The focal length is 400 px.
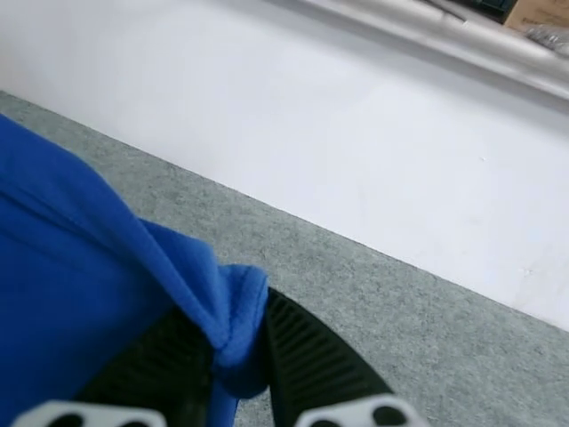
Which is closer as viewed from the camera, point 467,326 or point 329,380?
point 329,380

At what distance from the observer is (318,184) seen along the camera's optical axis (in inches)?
20.24

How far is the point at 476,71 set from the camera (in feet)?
1.357

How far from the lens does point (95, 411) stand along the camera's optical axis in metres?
0.074

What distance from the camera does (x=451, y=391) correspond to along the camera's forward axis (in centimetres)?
36.9

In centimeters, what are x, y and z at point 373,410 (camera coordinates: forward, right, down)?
(7.7, 1.8, 3.8)

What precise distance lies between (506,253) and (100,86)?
0.561m

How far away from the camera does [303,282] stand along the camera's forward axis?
0.427m

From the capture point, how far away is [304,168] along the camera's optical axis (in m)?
0.511

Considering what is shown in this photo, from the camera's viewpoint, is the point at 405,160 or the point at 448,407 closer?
the point at 448,407

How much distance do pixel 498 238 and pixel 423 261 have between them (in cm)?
8.9

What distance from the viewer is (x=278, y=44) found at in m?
0.457

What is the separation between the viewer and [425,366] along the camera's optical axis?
38.4 centimetres

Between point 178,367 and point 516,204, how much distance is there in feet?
1.538

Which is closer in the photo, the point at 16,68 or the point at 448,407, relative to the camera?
the point at 448,407

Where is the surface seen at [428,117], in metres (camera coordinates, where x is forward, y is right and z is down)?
(0.444, 0.164, -0.100)

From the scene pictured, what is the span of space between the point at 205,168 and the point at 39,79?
272 millimetres
